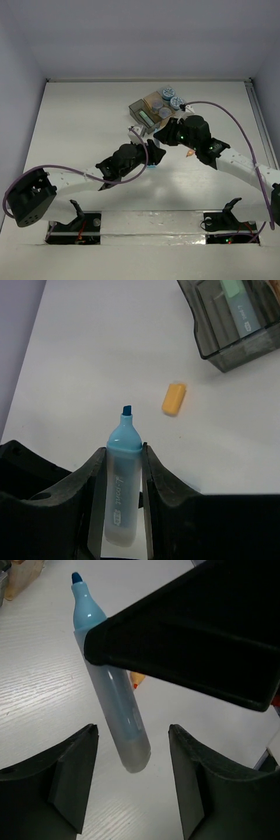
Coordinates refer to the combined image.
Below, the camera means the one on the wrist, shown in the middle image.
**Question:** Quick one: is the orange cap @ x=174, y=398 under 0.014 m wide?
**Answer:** no

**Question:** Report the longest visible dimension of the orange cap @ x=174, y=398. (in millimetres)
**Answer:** 46 mm

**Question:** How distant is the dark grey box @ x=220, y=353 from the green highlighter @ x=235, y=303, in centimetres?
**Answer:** 9.3 cm

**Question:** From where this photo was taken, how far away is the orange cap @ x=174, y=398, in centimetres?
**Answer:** 31.1 cm

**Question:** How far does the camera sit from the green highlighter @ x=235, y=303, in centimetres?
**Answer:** 27.8 cm

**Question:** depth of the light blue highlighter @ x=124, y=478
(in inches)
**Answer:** 5.6 in

